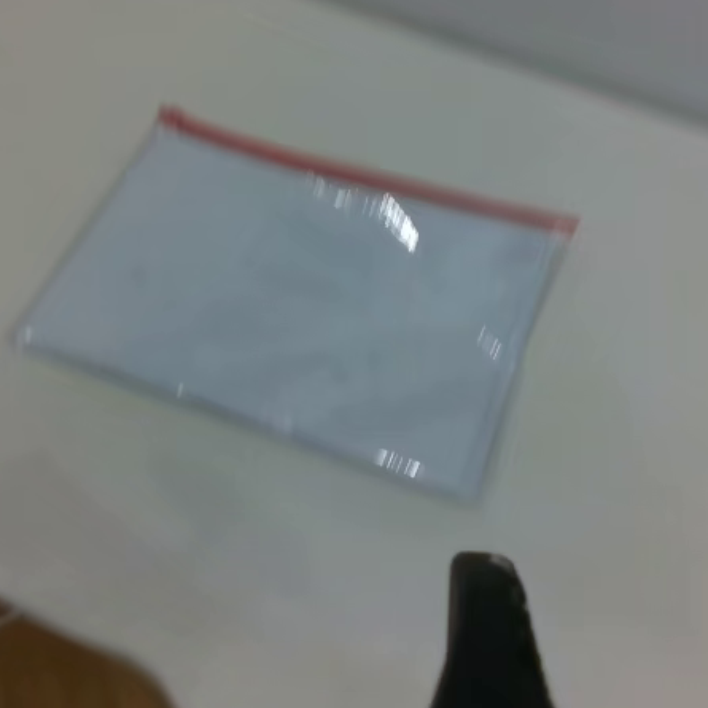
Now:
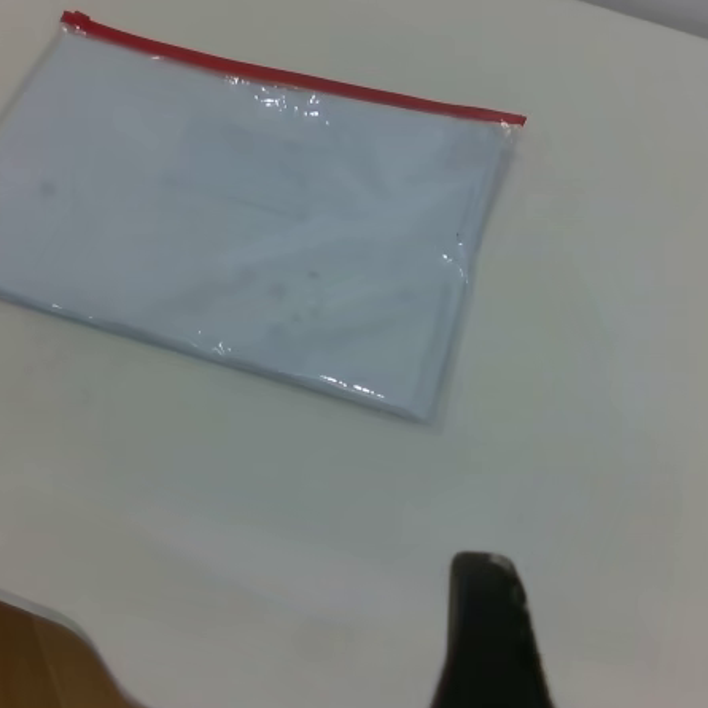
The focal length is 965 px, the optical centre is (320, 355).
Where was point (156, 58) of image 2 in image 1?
[242, 155]
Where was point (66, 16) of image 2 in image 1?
[162, 114]
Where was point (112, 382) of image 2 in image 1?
[190, 454]
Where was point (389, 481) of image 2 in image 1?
[431, 560]
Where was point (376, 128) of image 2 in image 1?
[438, 225]
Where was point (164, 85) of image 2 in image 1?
[249, 178]
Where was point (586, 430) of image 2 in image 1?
[615, 523]
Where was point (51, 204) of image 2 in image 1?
[145, 287]
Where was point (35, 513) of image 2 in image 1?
[120, 569]
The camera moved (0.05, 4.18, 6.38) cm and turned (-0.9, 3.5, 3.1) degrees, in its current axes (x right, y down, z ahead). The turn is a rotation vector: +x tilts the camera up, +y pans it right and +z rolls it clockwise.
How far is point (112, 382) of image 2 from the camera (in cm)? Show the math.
Same point in image 1: (190, 454)
Lens distortion: small
Without the rotation = (190, 454) rotated by (0.9, -3.5, -3.1) degrees = (135, 448)
Shift in y = 448 − 382 = 66 px
Pixels from centre = 448 − 355 = 93 px
Depth = (focal length × move down − pixels from centre × move ahead) ÷ shift = (965 × 4.18 − 93 × 6.38) ÷ 66 = (4033.7 − 593.34) ÷ 66 = 3440.36 ÷ 66 = 52.1 cm
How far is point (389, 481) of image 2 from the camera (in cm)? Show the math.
Same point in image 1: (431, 560)
Lens distortion: small
Without the rotation = (431, 560) rotated by (0.9, -3.5, -3.1) degrees = (382, 538)
Shift in y = 538 − 481 = 57 px
Pixels from centre = 538 − 355 = 183 px
Depth = (focal length × move down − pixels from centre × move ahead) ÷ shift = (965 × 4.18 − 183 × 6.38) ÷ 57 = (4033.7 − 1167.54) ÷ 57 = 2866.16 ÷ 57 = 50.3 cm
